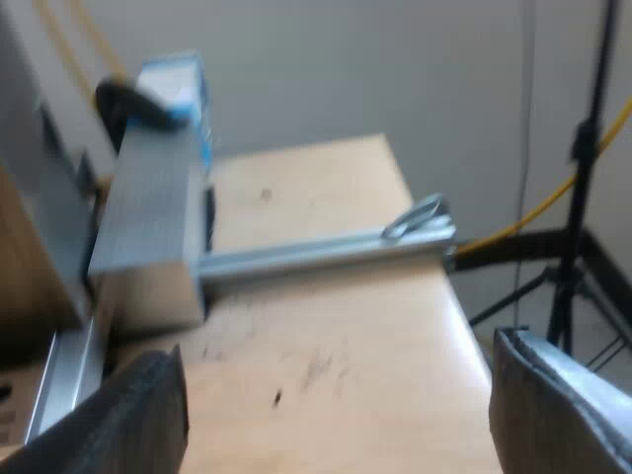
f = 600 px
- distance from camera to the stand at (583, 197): 91.7 centimeters
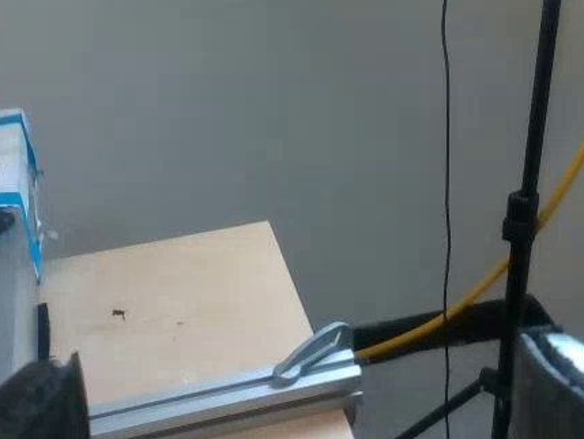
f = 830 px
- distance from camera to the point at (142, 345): 69.5 centimeters
